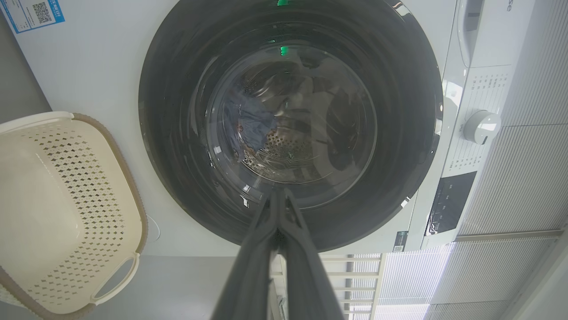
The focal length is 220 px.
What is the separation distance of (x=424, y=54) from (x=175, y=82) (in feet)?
1.173

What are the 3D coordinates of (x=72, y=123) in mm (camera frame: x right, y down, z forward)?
(-349, -79, 344)

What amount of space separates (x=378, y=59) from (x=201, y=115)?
11.69 inches

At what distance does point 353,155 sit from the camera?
403mm

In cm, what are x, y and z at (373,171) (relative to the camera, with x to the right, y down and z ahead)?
(16.0, 0.1, 39.1)

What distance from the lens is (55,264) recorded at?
0.387m

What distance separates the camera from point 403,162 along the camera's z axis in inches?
14.17

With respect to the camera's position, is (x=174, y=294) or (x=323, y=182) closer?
(x=323, y=182)

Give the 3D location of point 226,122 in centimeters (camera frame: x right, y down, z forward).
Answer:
(-11.6, -9.6, 43.6)

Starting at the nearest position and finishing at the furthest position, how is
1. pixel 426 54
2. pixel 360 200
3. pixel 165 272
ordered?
1. pixel 426 54
2. pixel 360 200
3. pixel 165 272

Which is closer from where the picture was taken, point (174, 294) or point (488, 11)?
point (488, 11)

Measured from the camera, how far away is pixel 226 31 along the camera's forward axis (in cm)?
30.0

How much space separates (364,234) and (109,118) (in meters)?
0.527

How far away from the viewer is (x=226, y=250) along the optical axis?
531mm

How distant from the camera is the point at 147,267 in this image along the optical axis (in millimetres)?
653

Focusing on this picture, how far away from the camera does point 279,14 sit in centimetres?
29.3

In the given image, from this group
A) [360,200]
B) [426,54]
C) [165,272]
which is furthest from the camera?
[165,272]

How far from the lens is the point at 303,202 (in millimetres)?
455

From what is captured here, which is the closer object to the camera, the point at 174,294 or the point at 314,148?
the point at 314,148

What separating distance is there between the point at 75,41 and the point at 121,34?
86 mm

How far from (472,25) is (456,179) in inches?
10.43

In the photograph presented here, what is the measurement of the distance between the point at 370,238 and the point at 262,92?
384mm

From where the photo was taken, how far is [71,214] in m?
0.433
